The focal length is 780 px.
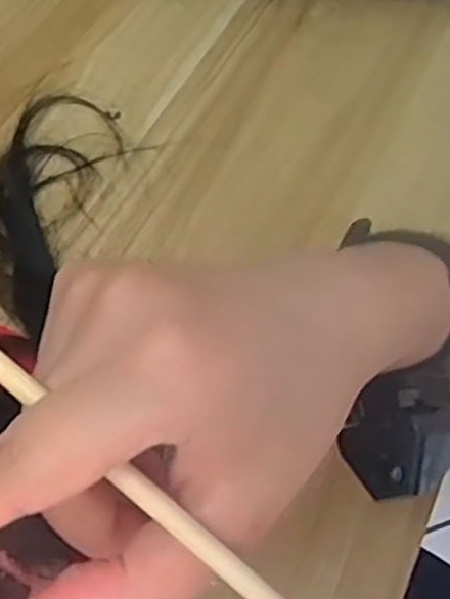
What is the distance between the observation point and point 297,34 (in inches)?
22.45

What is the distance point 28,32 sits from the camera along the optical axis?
0.531m

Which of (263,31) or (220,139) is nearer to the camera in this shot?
(220,139)

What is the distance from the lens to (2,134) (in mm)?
462

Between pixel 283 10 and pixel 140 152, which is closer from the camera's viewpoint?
pixel 140 152

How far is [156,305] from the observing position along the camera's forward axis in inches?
6.76

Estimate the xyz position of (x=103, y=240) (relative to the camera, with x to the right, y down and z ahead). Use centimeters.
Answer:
(-7.1, -3.5, 45.2)

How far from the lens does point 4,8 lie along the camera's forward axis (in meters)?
0.543

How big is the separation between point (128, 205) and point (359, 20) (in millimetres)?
249

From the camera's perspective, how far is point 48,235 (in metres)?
0.448

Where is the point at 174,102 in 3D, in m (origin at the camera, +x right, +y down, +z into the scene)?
(-0.034, -0.133, 0.520)

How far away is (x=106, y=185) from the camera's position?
0.475 metres

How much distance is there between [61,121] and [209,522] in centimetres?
36.3

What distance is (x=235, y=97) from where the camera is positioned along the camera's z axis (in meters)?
0.531

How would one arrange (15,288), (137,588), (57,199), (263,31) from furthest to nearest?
(263,31), (57,199), (15,288), (137,588)

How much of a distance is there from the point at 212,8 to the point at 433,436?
1.274ft

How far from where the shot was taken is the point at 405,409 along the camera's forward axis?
301 millimetres

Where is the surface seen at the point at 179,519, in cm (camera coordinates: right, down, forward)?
(-1.1, 5.0, 18.0)

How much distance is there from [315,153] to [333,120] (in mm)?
39

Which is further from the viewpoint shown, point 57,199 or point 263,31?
point 263,31

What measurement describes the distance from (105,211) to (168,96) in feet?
0.356

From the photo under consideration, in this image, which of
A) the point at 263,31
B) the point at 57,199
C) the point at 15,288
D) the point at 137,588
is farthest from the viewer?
the point at 263,31
